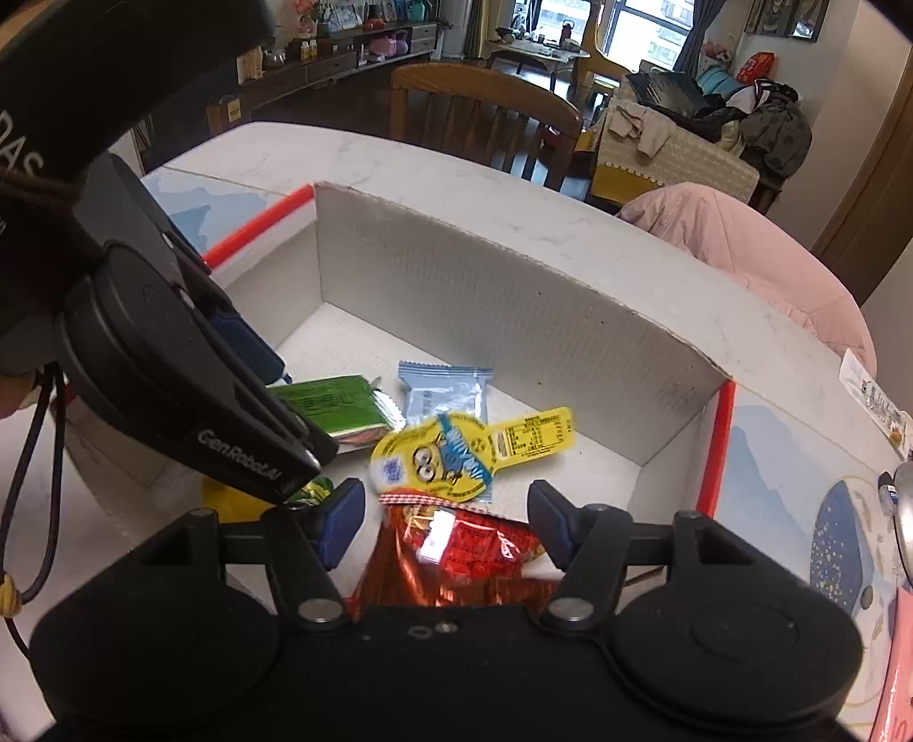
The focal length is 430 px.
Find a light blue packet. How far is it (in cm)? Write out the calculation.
Location: (442, 388)
Opposite edges: (405, 393), (486, 400)
Span in the image = sqrt((486 - 405)^2 + (400 - 393)^2) = 81 px
Actual span: about 5.1 cm
Depth = focal length * actual span / span in the image = 430 * 5.1 / 81 = 27.1 cm
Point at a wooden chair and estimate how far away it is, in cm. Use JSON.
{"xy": [487, 88], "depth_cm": 74.2}
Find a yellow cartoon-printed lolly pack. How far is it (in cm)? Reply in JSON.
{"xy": [445, 451], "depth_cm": 23.6}
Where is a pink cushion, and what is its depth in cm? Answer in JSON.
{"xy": [742, 251], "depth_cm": 51.0}
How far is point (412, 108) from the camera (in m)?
0.84
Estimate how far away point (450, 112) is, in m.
0.83
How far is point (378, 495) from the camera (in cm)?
24.0
